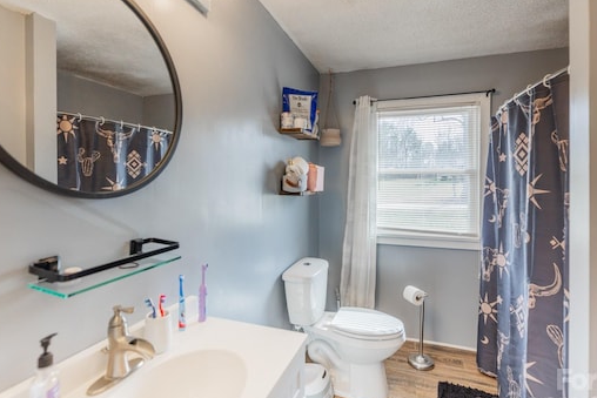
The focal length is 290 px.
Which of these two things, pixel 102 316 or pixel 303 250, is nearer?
pixel 102 316

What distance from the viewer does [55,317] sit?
0.74 meters

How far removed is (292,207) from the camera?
211cm

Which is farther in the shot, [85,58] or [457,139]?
[457,139]

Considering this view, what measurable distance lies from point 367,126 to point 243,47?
1291 millimetres

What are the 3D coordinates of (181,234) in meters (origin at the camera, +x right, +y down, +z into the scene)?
(-0.44, 0.13, 1.11)

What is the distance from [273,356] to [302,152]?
5.29 ft

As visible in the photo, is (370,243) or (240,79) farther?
(370,243)

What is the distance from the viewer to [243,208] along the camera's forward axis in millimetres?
1498

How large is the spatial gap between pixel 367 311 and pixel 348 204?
2.79 feet

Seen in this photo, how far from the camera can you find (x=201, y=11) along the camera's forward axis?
1159 mm

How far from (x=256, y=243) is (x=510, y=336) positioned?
4.80ft

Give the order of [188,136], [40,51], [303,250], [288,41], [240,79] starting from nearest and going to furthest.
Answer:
[40,51], [188,136], [240,79], [288,41], [303,250]

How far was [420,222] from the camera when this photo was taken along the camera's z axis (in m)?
2.41

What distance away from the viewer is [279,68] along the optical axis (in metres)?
1.83

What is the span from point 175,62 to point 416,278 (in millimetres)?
2275

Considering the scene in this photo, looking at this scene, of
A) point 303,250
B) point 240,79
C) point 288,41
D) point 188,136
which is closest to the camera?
point 188,136

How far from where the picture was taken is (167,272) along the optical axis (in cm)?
106

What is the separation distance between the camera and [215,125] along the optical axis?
49.9 inches

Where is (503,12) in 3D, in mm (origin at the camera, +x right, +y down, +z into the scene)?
(1212, -1107, 1667)

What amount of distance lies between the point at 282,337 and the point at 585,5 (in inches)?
54.3

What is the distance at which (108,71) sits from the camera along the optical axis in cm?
86

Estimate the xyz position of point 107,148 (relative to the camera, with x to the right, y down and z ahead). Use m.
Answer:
(-0.55, -0.15, 0.85)
